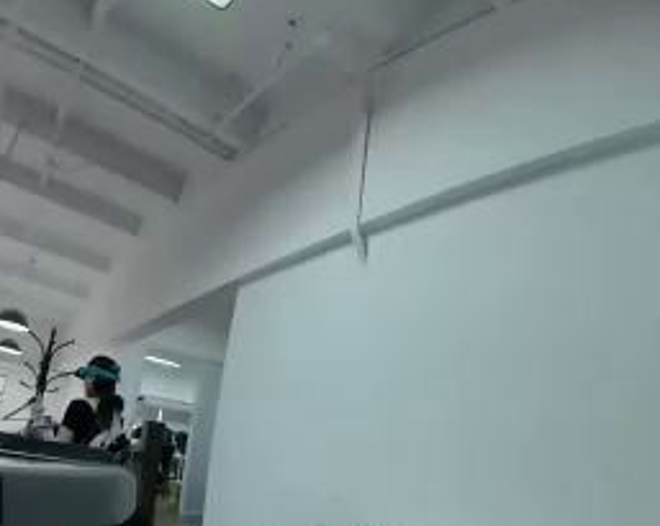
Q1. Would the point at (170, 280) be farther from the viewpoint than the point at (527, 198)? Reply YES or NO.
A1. YES

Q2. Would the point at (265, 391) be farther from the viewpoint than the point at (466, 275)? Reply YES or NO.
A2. YES

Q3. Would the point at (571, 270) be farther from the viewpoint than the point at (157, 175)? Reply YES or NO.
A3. NO

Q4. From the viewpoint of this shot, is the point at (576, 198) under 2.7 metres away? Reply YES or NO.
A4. YES

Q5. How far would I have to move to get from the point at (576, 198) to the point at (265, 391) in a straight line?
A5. 1.53 metres

